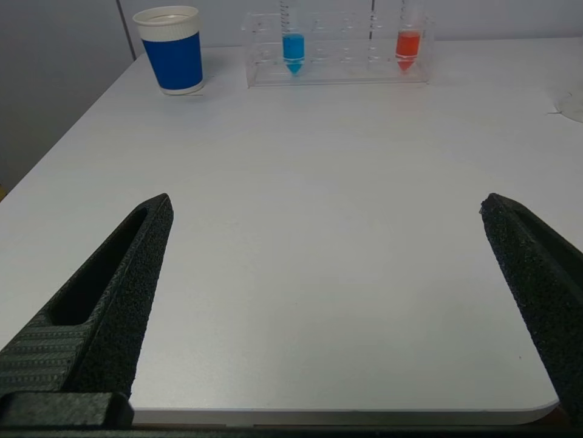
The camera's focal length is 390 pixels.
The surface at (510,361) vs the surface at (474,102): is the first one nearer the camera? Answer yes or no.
Yes.
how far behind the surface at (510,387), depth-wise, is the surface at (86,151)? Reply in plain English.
About 0.212 m.
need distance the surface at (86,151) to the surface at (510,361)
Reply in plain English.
Close to 0.427 m.
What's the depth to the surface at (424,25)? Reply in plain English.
Somewhere near 0.506 m.
